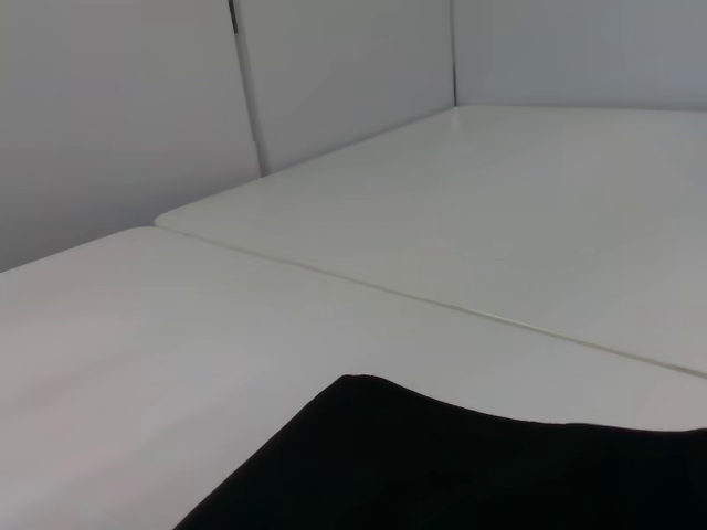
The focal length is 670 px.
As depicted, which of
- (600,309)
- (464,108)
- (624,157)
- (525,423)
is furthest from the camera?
(464,108)

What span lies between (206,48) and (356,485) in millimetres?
627

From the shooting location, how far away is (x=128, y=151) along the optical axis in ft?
2.495

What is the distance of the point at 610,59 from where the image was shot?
90.7 cm

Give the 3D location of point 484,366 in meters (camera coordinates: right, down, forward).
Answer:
(0.071, 0.057, 0.386)

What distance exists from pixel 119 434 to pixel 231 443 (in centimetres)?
6.8

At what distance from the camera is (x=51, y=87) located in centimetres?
69.6

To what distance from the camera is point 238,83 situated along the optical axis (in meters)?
0.822

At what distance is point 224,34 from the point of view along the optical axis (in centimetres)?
79.5

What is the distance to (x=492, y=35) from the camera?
1013mm

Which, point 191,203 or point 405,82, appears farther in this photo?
point 405,82

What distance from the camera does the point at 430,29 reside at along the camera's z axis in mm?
1019

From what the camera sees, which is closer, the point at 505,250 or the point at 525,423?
the point at 525,423

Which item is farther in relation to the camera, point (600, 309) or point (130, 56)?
point (130, 56)

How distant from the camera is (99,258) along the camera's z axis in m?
0.649

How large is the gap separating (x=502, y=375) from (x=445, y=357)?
0.039 meters

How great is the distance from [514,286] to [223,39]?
0.505m

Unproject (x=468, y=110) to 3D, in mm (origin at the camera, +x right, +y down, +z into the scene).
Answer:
(174, -251, 1078)

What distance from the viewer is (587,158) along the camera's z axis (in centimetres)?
74.7

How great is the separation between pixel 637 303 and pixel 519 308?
0.073 meters

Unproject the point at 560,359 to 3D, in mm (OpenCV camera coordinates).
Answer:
(114, 52, 381)

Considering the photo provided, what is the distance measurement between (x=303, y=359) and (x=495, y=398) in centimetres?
12.5

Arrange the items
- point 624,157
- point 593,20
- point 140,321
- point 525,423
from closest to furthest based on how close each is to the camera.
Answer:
1. point 525,423
2. point 140,321
3. point 624,157
4. point 593,20
